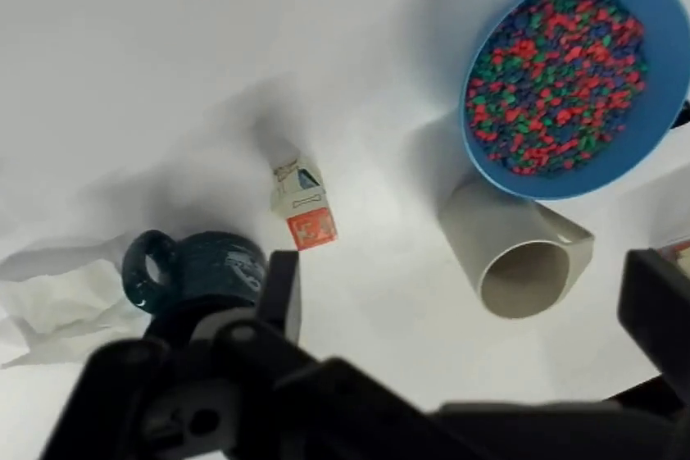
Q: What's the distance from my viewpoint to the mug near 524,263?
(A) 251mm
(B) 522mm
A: B
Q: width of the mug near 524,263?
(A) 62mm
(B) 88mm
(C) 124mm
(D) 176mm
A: C
